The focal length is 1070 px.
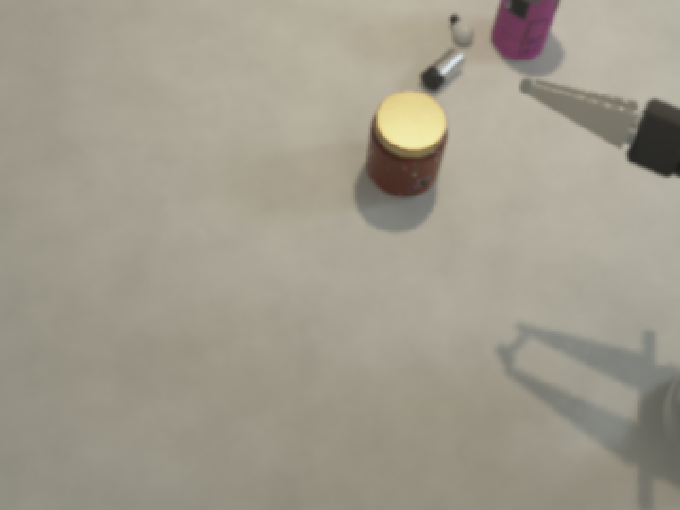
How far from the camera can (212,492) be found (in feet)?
3.251

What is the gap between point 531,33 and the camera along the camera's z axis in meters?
1.180

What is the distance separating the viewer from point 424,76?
119.3 centimetres

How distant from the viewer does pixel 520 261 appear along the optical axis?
3.641 feet

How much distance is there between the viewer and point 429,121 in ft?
3.512

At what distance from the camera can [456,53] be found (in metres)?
1.198
